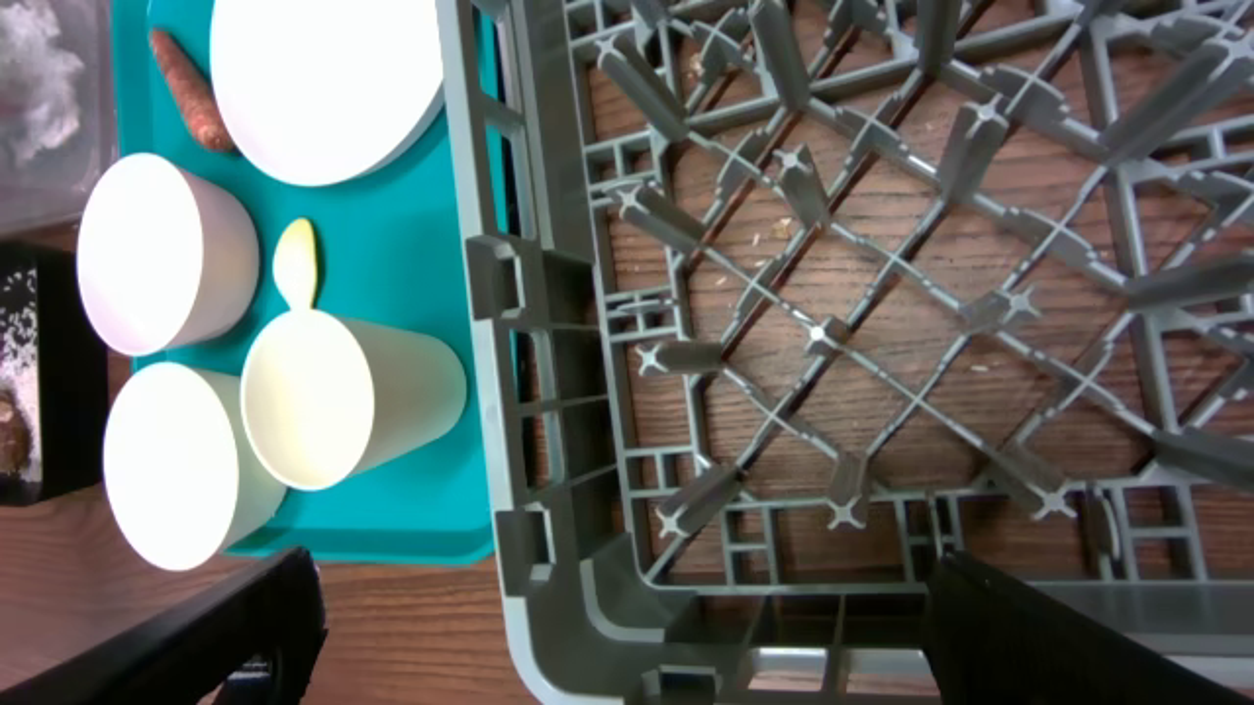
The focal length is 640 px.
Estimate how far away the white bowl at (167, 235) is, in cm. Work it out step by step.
Physical span ≈ 11.2 cm
Edges: (167, 161), (167, 347)
Span in pixels = 347 − 161 = 186 px
Distance = focal length × physical span / span in pixels = 640 × 11.2 / 186 = 38.5 cm
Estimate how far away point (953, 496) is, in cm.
24.5
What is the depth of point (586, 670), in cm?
22.0
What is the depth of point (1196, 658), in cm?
17.5
